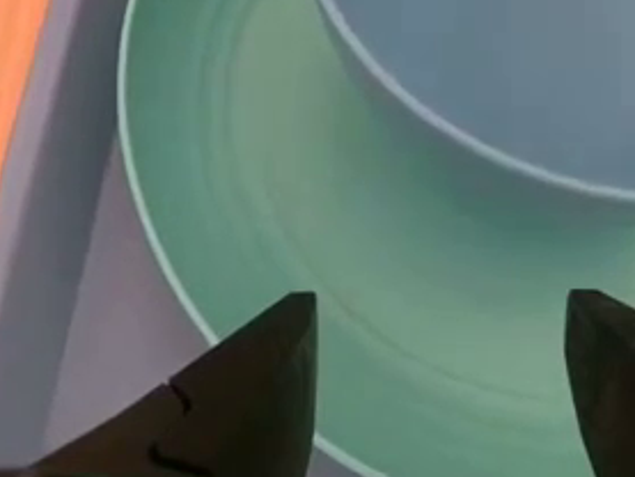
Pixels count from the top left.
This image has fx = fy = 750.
Which one's nearer, the spot at pixel (390, 475) or the spot at pixel (335, 170)?
1: the spot at pixel (390, 475)
2: the spot at pixel (335, 170)
Answer: 1
Would the spot at pixel (161, 425) be farther from the viewpoint than the spot at pixel (631, 88)?
1: No
2: Yes
Answer: 1
The spot at pixel (33, 115) is how far from the camera?
1: 0.396 metres
2: 0.213 metres
Answer: 2
Could you tell me how far apart the spot at pixel (335, 338) and the spot at pixel (33, 115) really are?
1: 0.189 metres
2: 0.106 metres
Answer: 2
